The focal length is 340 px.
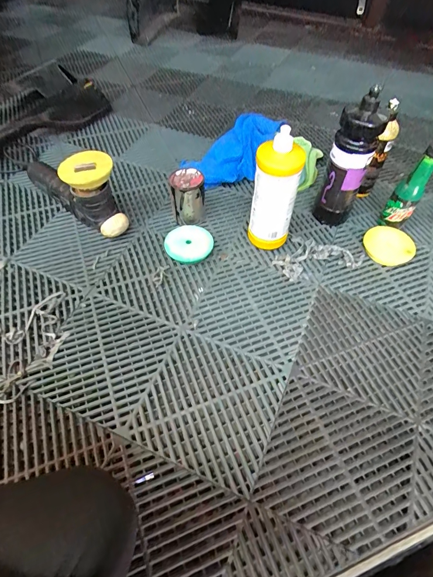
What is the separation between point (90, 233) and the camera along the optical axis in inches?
29.26

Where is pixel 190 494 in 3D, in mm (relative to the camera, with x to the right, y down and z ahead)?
(-35, 276, 462)

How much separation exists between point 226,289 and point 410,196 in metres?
0.413

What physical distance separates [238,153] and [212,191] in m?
0.136

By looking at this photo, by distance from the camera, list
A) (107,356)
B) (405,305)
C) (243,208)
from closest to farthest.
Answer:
(107,356) → (405,305) → (243,208)

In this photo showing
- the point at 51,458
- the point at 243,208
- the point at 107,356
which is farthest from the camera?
the point at 243,208

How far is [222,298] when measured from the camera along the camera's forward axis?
65.6 centimetres

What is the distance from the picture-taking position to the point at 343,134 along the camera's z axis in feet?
2.089

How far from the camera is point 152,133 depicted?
1.038m

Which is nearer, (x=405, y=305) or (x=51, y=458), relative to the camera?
(x=51, y=458)

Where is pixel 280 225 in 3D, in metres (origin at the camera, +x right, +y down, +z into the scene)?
(0.126, -0.125, 0.678)

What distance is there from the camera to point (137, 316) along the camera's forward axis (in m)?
0.625

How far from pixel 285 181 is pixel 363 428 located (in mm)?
416

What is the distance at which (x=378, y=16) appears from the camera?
1500 mm

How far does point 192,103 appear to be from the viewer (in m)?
1.173

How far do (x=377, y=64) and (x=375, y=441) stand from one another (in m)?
1.577

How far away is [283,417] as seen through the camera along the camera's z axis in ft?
1.720

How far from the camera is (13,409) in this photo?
20.74 inches

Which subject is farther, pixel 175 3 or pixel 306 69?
pixel 175 3

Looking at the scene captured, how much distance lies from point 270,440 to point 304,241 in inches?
16.52

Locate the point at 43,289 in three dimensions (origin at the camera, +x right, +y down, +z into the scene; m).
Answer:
(-0.337, 0.003, 0.670)

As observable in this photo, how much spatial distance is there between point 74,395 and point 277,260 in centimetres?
44.9

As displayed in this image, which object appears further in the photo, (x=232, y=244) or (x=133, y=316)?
(x=232, y=244)
